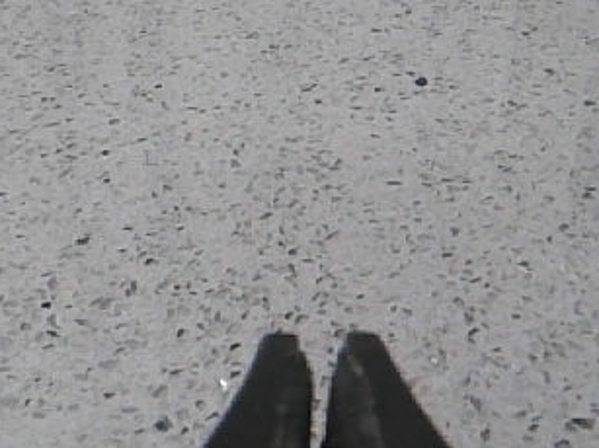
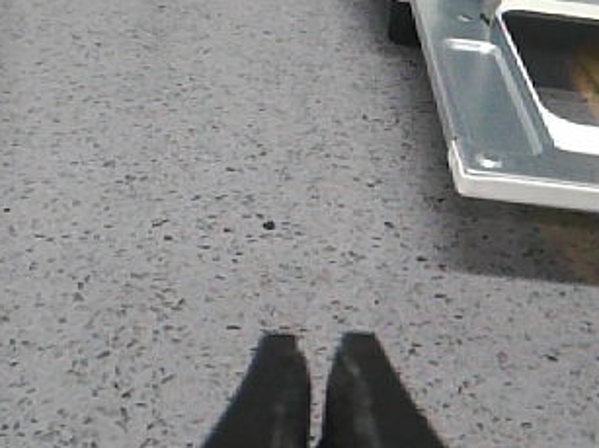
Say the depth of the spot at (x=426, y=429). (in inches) 3.6 inches
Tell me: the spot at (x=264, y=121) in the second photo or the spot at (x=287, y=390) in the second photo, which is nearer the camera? the spot at (x=287, y=390) in the second photo
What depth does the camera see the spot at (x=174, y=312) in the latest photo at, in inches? 9.4 inches
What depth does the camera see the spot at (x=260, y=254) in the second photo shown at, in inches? 10.4 inches
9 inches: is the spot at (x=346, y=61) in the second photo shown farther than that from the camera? yes
